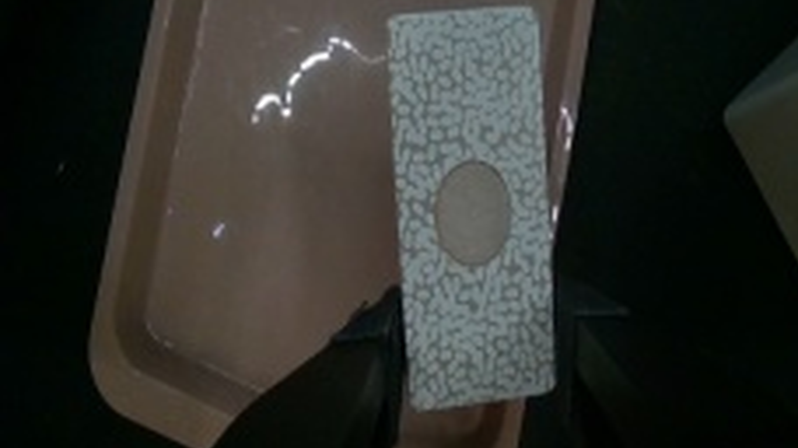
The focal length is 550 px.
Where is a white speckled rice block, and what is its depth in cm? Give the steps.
Location: (467, 201)
Edges: (401, 212), (544, 202)
Span in pixels = sqrt((544 - 401)^2 + (212 - 202)^2) = 143 px
Actual span: about 3.3 cm
Depth = focal length * actual span / span in pixels = 550 * 3.3 / 143 = 12.7 cm
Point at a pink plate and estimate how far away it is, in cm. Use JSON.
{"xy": [250, 222], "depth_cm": 20.9}
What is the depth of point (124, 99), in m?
0.214
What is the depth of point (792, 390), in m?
0.210
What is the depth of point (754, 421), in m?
0.078
